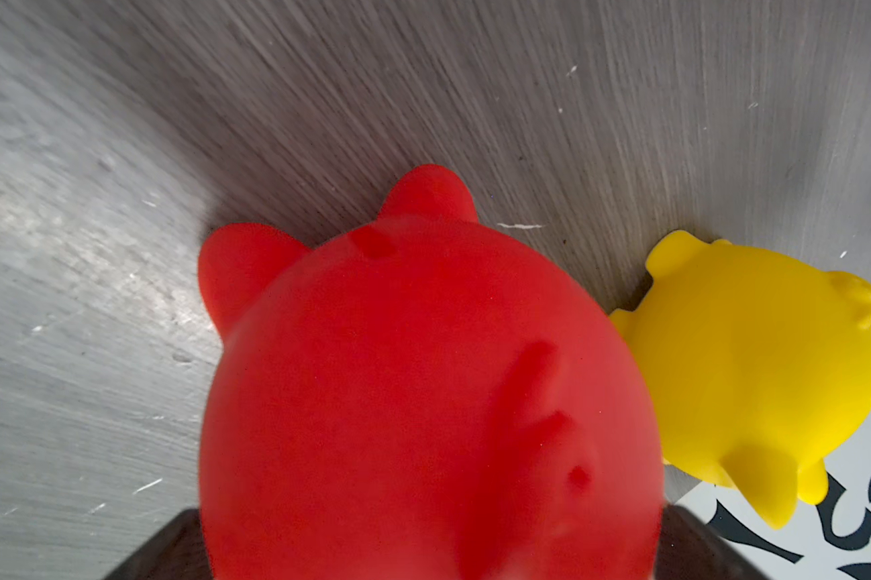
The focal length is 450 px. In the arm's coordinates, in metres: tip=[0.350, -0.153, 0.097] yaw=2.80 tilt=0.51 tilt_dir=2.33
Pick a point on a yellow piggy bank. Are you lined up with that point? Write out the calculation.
Yellow piggy bank: pixel (753, 340)
Where the gripper would land: (313, 290)
Offset right in the picture: about 0.164 m
Offset up in the picture: about -0.039 m
Picture right, in the arm's axes = (cos(yaw), sin(yaw)) = (cos(2.80), sin(2.80)) = (-0.942, 0.335)
Picture up, in the arm's axes = (-sin(yaw), cos(yaw)) = (-0.335, -0.942)
Move = offset right * picture right + offset up * picture up = 0.164 * (-0.942, 0.335) + (-0.039) * (-0.335, -0.942) = (-0.141, 0.092) m
New position = tip + move = (0.350, -0.153) + (-0.141, 0.092) = (0.209, -0.061) m
Length of the move = sqrt((-0.141)^2 + 0.092^2) = 0.168 m
Lined up (within 0.02 m)? 0.168 >= 0.02, so no
